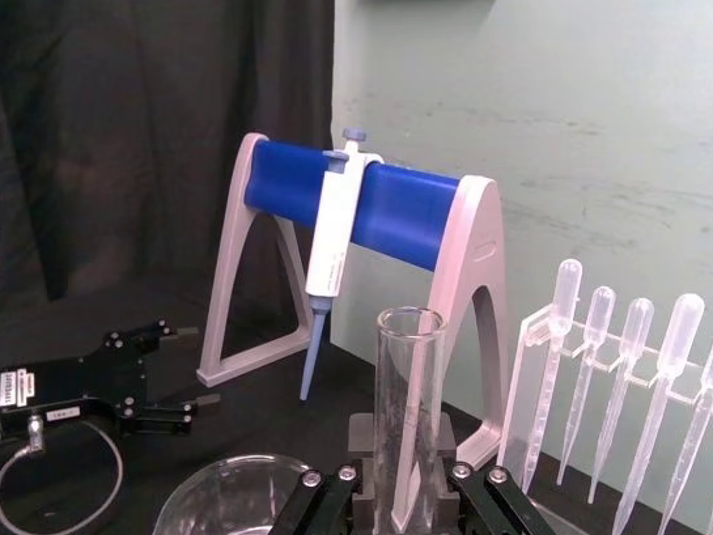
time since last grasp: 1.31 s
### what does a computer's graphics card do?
it handles the work of drawing images and video for the screen.

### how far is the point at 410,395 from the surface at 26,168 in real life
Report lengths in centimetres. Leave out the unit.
74.4

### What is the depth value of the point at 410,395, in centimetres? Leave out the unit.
12.9

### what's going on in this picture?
a gripper is holding a clear glass tube on a black lab bench, with a pipette hanging on a stand, a rack of plastic droppers, a glass dish and another robot gripper around it.

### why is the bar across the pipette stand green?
it's blue, not green

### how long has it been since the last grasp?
1.31 s

